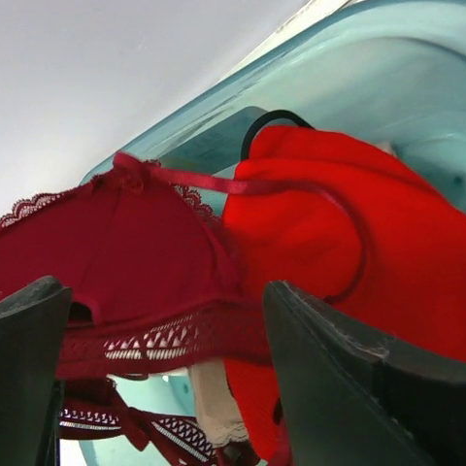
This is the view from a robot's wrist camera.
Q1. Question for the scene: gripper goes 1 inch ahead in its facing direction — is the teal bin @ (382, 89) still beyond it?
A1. yes

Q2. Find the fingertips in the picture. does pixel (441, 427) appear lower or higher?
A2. In the picture, pixel (441, 427) appears lower than the fingertips.

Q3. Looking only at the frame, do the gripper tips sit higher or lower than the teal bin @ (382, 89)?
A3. In the frame, the gripper tips appear lower than the teal bin @ (382, 89).

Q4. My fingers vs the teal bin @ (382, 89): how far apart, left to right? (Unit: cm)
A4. Best guess: 9.5 centimetres to the right.

